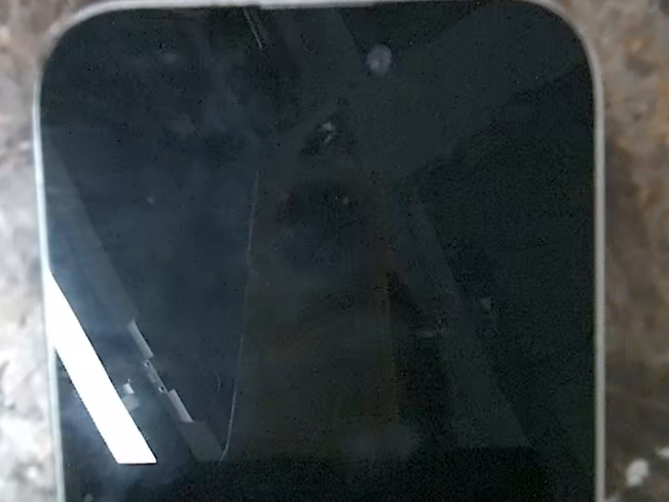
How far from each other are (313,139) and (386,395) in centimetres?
3.4

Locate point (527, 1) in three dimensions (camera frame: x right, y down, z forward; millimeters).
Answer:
(26, -31, 95)

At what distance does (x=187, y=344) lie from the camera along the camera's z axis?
93 millimetres

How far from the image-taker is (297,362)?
0.09m

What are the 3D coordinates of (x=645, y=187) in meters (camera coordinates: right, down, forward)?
(0.046, -0.008, 0.102)

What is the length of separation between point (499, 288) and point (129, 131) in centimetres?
5.4

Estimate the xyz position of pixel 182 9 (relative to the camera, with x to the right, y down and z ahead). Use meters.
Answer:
(-0.020, -0.029, 0.093)

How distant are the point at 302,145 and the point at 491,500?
53mm

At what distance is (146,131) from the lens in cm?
9.3

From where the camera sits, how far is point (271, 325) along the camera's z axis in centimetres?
9.3

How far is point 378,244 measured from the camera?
9.4cm

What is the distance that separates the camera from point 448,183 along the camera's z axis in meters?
0.10

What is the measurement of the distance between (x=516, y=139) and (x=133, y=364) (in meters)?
0.06

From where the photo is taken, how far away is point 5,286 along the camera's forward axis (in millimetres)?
94

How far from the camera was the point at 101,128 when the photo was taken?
92 mm

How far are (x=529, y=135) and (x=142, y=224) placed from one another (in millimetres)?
54

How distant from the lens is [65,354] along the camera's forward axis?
0.303ft

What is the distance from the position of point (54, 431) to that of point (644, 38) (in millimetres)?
98
